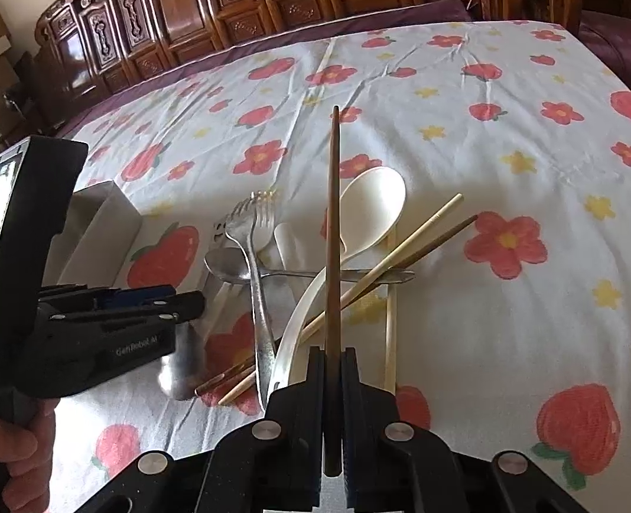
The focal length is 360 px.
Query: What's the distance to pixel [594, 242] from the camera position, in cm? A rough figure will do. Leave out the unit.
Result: 19
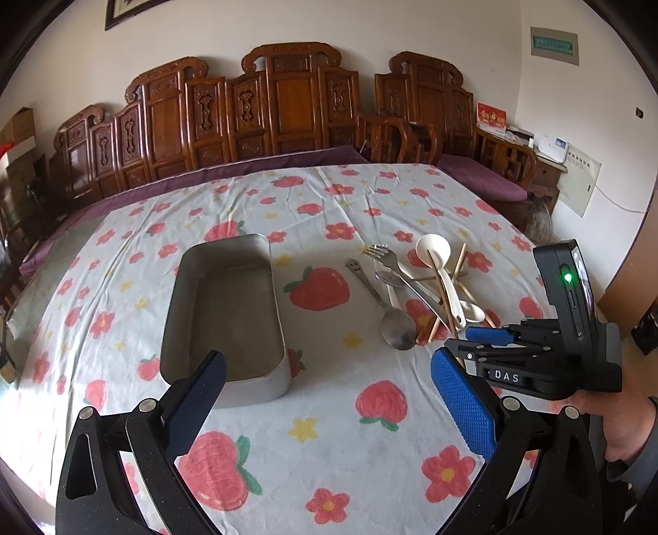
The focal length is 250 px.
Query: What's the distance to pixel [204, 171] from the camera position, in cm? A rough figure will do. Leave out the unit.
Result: 104
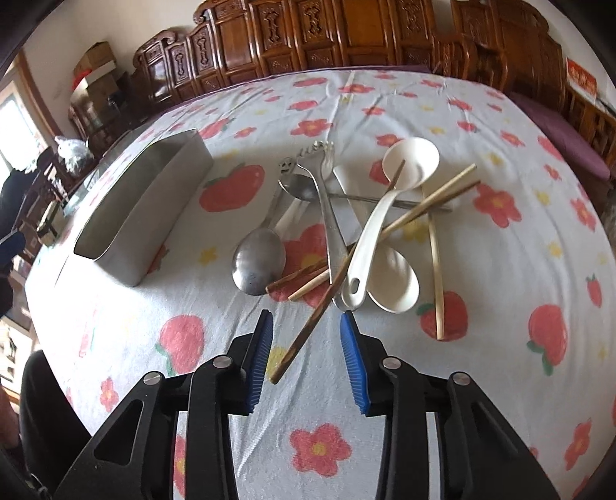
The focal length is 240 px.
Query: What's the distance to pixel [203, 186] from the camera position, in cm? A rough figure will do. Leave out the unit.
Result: 26
